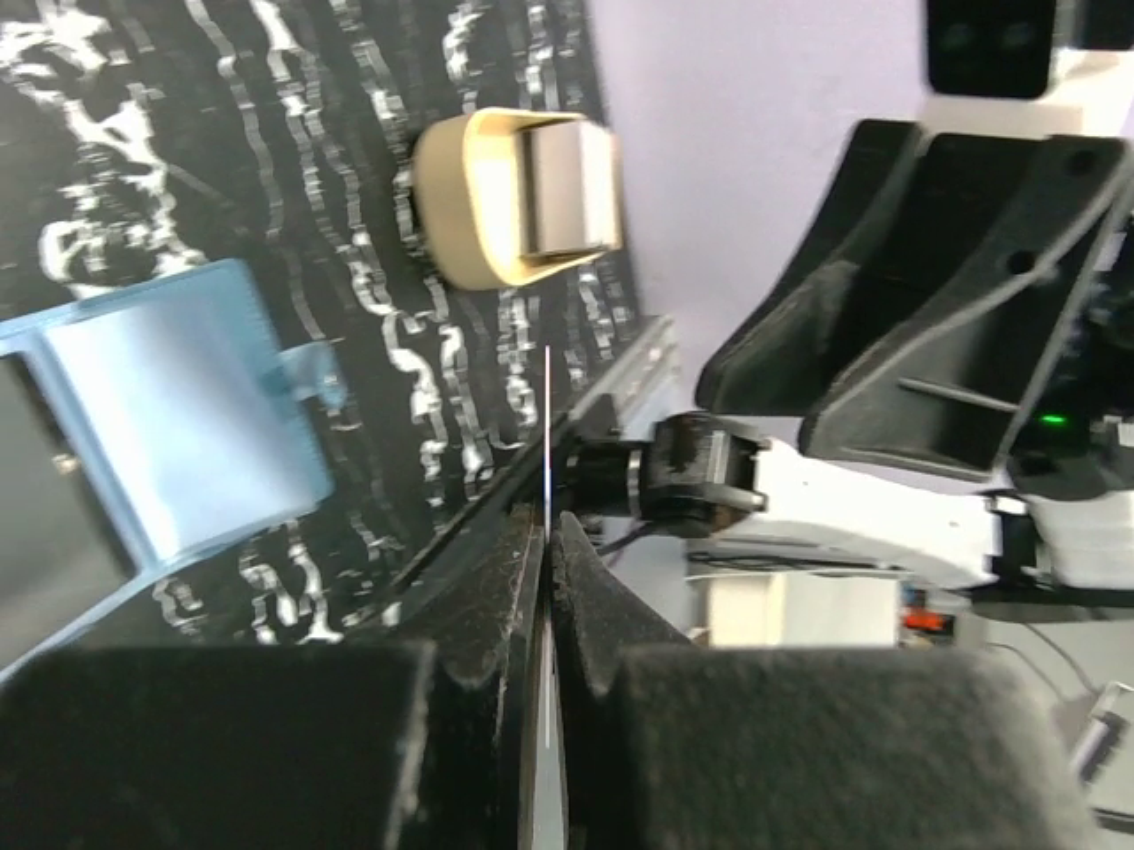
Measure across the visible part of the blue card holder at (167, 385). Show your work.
Physical size ≈ 10.3 cm
Opposite edges: (122, 288), (198, 559)
Size in the image = √((198 - 122)² + (559 - 288)²) = 281 px
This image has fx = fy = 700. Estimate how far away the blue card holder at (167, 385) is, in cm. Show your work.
Distance = focal length · physical size / size in the image = 700 · 10.3 / 281 = 25.7 cm
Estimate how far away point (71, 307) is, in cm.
22.9
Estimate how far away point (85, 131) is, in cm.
24.1
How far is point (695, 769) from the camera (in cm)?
3.0
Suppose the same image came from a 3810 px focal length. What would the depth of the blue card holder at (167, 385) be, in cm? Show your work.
Distance = focal length · physical size / size in the image = 3810 · 10.3 / 281 = 139.7 cm
